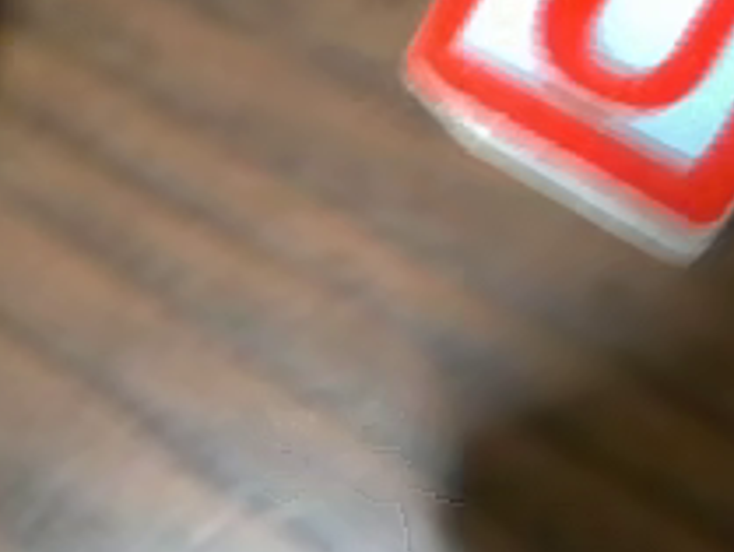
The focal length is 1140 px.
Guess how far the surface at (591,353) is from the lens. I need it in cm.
12.5 cm
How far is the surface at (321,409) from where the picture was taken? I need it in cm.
13.1 cm
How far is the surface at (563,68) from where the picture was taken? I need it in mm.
98 mm
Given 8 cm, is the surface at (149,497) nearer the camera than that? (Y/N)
N
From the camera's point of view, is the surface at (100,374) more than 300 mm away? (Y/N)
N
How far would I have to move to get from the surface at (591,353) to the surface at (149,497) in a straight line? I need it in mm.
54 mm
